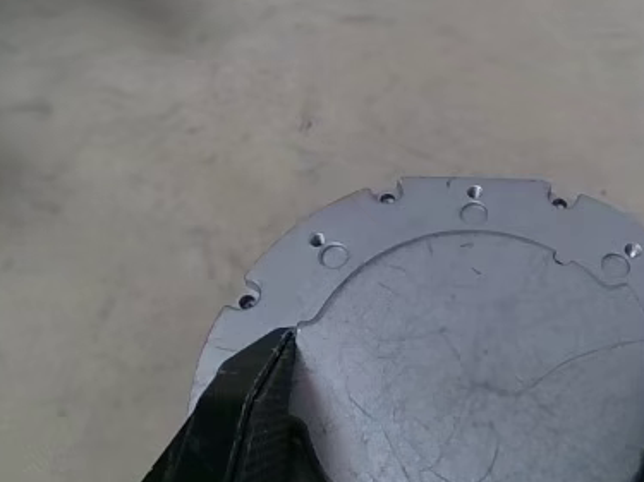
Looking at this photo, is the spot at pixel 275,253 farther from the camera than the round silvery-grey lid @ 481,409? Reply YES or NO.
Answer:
YES.
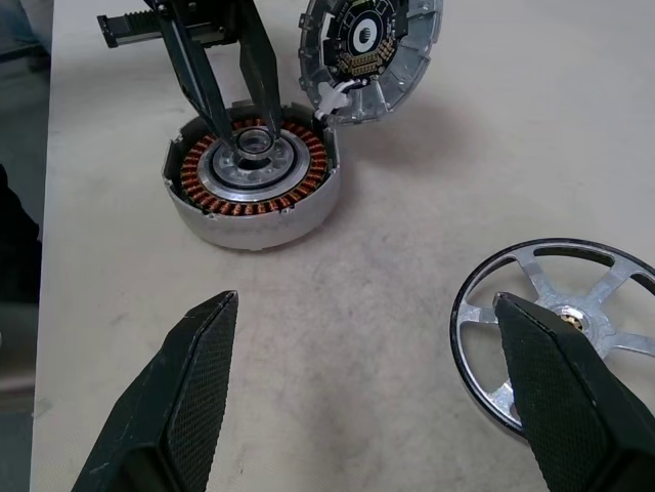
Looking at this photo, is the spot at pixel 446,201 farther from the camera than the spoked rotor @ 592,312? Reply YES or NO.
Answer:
YES.
